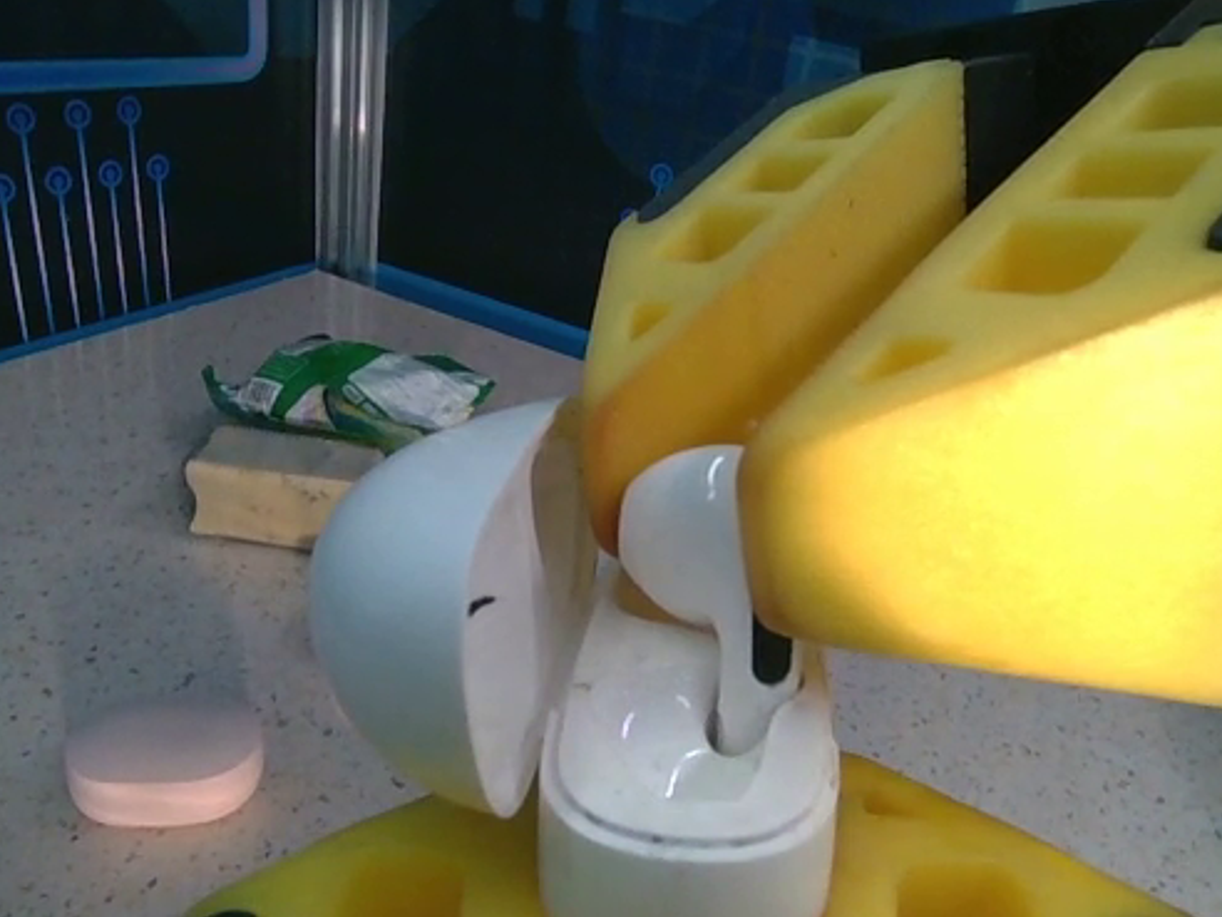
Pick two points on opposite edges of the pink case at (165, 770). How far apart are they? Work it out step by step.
True size ≈ 4.3 cm
Opposite edges: (165, 697), (165, 826)
Apparent size = 826 − 697 = 129 px
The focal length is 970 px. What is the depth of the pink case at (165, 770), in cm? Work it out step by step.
Depth = focal length × true size ÷ apparent size = 970 × 4.3 ÷ 129 = 32.3 cm
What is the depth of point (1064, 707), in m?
0.453
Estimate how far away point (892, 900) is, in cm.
6.4
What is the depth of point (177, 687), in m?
0.367
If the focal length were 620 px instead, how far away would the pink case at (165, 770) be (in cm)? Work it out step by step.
Depth = focal length × true size ÷ apparent size = 620 × 4.3 ÷ 129 = 20.7 cm
